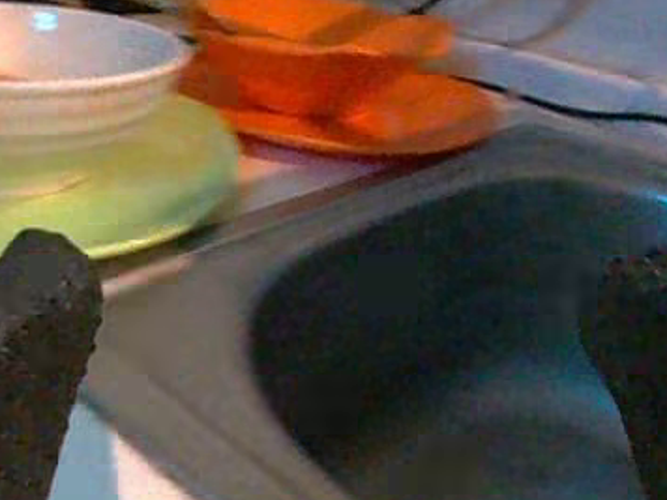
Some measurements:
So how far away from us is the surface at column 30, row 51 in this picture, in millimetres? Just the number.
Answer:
373
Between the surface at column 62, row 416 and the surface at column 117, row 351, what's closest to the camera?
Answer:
surface at column 62, row 416
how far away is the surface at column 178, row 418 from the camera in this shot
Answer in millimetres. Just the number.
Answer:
224
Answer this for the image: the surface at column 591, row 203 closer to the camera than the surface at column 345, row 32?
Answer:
Yes
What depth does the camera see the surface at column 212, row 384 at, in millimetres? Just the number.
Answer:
241
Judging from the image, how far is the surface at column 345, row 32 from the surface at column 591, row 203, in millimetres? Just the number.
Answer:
215
